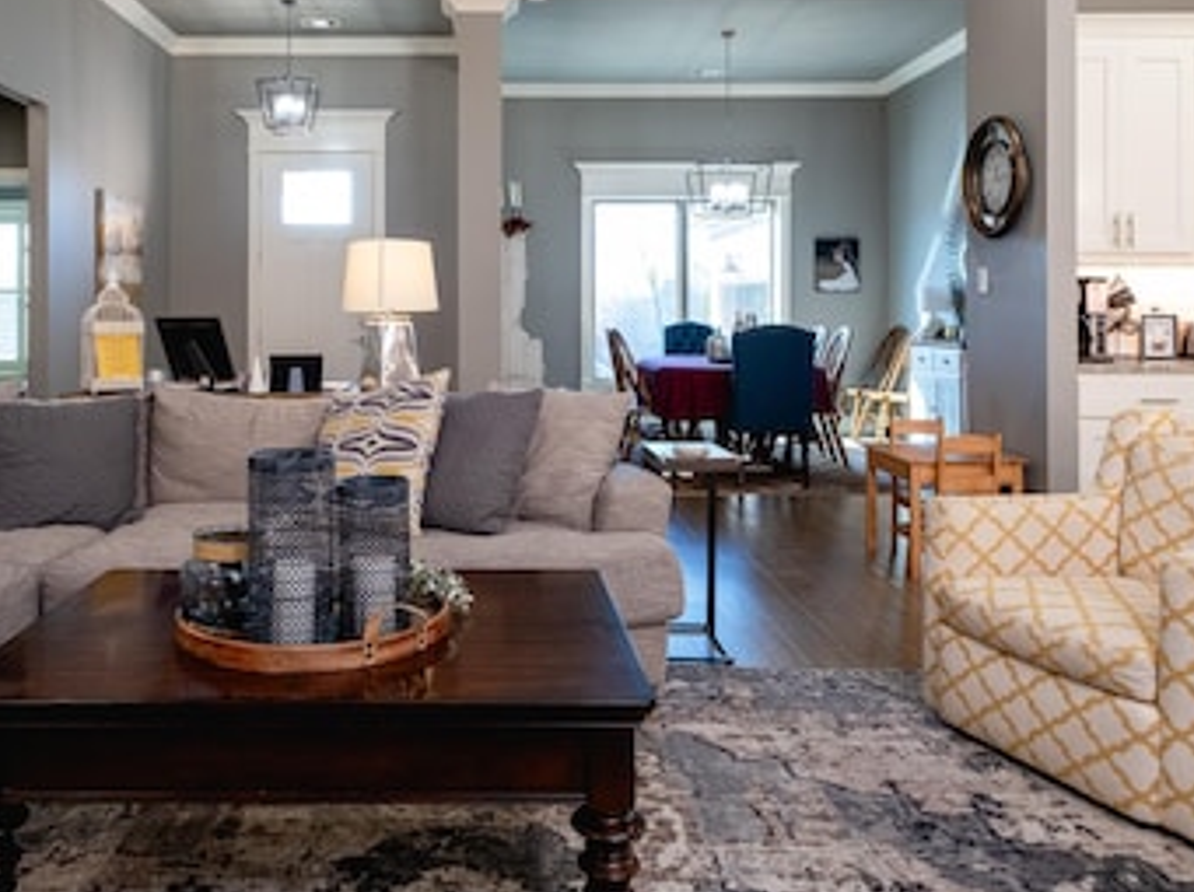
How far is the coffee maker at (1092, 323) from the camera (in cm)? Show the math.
Edges: (1092, 276), (1092, 360)
Real span: about 37.9 cm
Apparent span = 360 - 276 = 84 px
Focal length: about 1100 px
Depth = focal length * real span / apparent span = 1100 * 37.9 / 84 = 496.3 cm
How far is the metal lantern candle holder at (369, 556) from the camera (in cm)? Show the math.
Edges: (380, 474), (384, 632)
Real span: about 28.8 cm
Apparent span = sqrt((384 - 380)^2 + (632 - 474)^2) = 158 px
Depth = focal length * real span / apparent span = 1100 * 28.8 / 158 = 200.5 cm
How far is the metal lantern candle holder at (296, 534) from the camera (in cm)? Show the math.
Edges: (290, 447), (290, 645)
Real span: about 35.3 cm
Apparent span = 645 - 447 = 198 px
Depth = focal length * real span / apparent span = 1100 * 35.3 / 198 = 196.1 cm
